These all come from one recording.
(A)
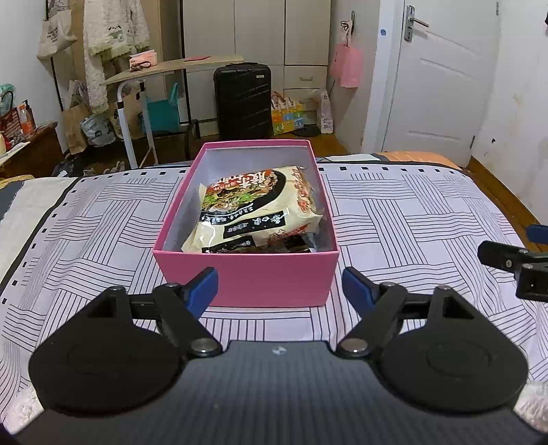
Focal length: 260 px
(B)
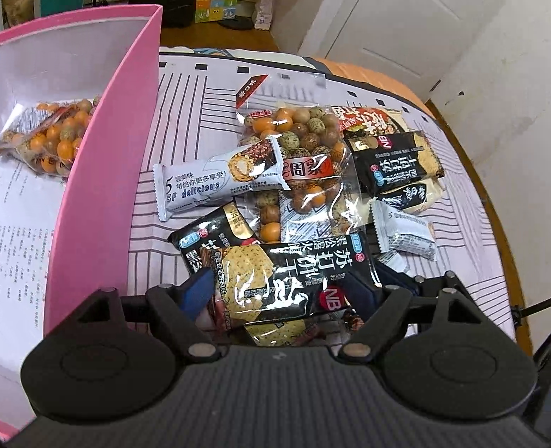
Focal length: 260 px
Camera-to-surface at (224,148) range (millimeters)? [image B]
227 millimetres.
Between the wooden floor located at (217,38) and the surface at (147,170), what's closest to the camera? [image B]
The surface at (147,170).
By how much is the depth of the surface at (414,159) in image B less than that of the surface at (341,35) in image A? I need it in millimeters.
1114 millimetres.
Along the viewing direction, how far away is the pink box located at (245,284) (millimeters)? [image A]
280 millimetres.
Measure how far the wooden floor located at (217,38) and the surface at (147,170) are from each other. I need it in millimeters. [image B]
1287 millimetres.
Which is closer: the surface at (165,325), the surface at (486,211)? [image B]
The surface at (165,325).
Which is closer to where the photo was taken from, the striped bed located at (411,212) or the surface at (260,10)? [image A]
The striped bed located at (411,212).
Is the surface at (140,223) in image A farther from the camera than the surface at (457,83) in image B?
Nope.
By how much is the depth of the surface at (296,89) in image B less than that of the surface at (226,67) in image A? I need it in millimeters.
1064 millimetres.
